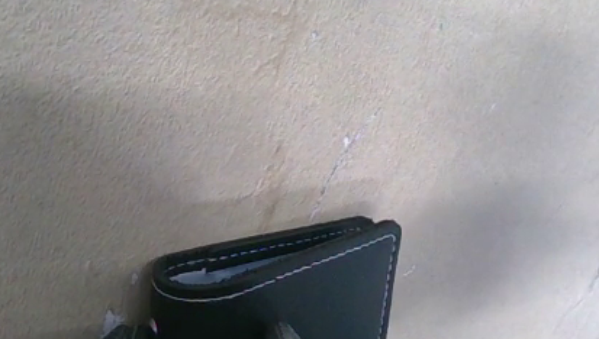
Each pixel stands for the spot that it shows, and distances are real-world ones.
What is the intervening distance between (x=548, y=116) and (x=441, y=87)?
0.07 metres

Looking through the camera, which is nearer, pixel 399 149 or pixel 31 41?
pixel 31 41

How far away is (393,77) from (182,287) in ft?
0.27

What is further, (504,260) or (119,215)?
(504,260)

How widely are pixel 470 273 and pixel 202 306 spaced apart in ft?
0.44

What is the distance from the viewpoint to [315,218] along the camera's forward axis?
0.17 m

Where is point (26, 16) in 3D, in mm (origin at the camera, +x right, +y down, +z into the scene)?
(-49, -27, 109)

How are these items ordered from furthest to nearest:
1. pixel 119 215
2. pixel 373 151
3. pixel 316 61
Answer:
pixel 373 151 > pixel 316 61 > pixel 119 215

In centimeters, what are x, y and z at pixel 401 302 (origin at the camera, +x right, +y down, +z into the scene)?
(3.4, 4.6, 21.4)

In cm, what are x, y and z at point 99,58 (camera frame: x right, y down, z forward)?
(-3.9, -2.1, 12.0)

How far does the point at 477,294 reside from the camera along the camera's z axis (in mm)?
246

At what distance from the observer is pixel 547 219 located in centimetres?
26.1

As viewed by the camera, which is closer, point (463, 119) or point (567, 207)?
point (463, 119)

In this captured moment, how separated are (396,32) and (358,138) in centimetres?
2.9

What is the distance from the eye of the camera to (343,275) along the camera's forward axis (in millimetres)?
161

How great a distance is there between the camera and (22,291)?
0.12 meters

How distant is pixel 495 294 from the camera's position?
25.6 centimetres

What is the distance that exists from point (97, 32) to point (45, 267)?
0.05 metres

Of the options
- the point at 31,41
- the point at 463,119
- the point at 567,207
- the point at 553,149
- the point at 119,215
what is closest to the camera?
the point at 31,41

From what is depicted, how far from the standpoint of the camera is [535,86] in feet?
0.73

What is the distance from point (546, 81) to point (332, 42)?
0.336ft

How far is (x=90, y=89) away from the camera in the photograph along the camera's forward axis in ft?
0.40

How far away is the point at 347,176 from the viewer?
0.18 m
